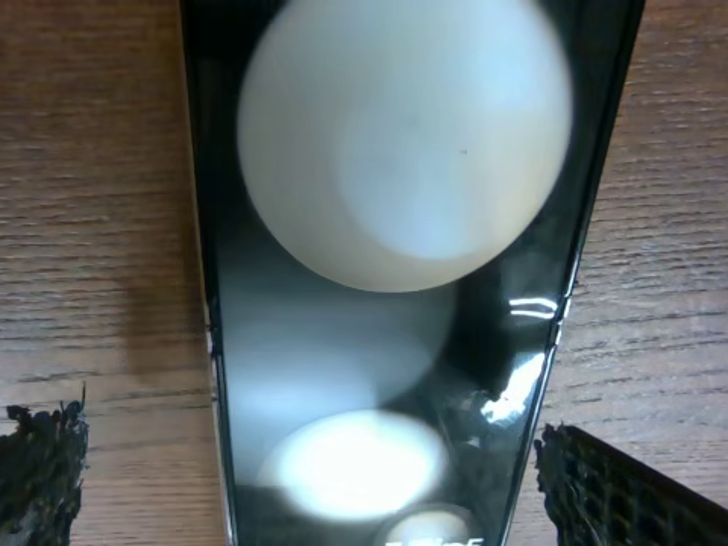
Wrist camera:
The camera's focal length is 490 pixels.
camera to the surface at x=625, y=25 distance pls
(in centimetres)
The camera is 8.5 centimetres from the surface at x=625, y=25.
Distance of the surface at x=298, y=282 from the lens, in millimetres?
The camera is 94 millimetres from the surface at x=298, y=282.
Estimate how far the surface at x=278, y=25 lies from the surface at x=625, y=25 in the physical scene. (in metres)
Roughly 0.058 metres.
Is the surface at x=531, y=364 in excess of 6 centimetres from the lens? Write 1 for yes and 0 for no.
1
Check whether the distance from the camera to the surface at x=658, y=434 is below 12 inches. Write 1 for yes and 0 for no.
1
